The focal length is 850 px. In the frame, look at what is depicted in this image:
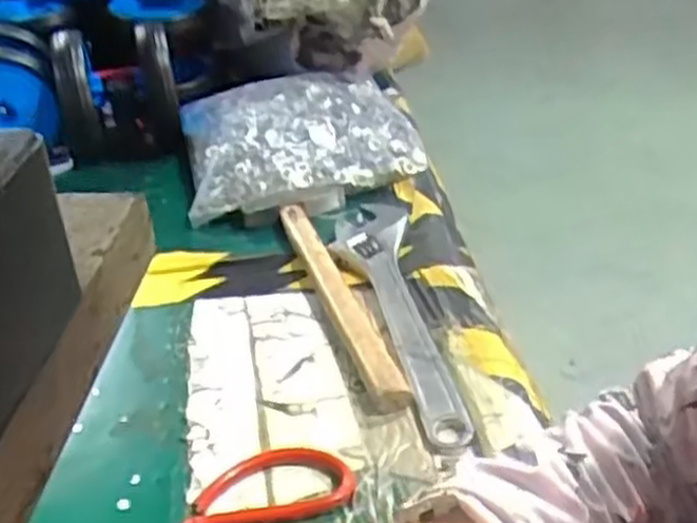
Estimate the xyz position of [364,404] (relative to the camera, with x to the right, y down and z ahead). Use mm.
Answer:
(11, 97, 576)

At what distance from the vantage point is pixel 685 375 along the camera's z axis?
1.177ft

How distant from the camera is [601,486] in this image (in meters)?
0.35

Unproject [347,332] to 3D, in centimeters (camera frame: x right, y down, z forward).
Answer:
(-0.1, 5.1, 61.1)

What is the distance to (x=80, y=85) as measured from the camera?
2.995 ft

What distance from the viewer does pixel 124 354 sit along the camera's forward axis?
24.22 inches

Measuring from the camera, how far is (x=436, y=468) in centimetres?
52.3

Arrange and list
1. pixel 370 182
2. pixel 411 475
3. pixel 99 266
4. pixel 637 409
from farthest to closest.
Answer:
1. pixel 370 182
2. pixel 411 475
3. pixel 637 409
4. pixel 99 266

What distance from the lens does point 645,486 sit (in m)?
0.36

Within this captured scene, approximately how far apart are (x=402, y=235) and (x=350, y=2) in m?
0.31

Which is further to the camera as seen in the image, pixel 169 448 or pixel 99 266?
pixel 169 448

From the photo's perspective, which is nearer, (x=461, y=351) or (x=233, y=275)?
(x=461, y=351)

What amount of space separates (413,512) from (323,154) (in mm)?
522

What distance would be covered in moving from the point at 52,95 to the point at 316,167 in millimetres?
322

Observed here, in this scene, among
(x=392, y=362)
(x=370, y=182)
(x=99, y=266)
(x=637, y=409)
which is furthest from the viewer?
(x=370, y=182)

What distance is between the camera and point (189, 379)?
60.8 cm

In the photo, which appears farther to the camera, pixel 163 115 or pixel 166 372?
pixel 163 115

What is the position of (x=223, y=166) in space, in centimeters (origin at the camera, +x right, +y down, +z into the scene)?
(-12.2, -9.3, 82.0)

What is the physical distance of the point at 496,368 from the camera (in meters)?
0.57

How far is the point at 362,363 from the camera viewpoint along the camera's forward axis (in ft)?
1.94

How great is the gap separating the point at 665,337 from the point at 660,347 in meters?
0.02

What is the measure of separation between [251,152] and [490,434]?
0.41m

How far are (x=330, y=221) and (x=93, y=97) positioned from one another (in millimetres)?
325
